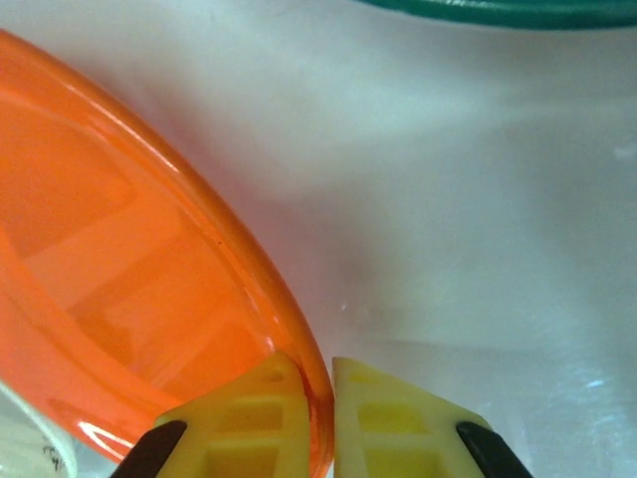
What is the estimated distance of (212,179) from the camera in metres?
0.091

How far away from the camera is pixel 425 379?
10.7 cm

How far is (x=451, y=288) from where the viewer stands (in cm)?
8.9

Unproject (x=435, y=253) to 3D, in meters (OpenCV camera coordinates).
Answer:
(0.026, 0.003, 0.085)

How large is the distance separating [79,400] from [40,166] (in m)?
0.099

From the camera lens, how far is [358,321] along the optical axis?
102 millimetres

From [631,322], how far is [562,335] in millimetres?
13

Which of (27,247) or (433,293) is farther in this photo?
(27,247)

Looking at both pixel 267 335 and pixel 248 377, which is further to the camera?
pixel 267 335

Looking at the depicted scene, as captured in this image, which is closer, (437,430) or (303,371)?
(437,430)

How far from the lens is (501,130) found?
0.068 metres

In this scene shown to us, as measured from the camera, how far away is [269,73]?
0.244 ft

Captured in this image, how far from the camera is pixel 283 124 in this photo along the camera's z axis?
0.079 meters

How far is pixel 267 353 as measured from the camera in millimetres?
107

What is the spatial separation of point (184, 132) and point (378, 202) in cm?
4.5

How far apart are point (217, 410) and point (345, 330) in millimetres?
46

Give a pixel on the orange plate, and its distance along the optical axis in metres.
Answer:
(119,269), 0.112 metres

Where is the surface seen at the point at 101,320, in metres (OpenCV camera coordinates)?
(-0.070, 0.026, 0.126)
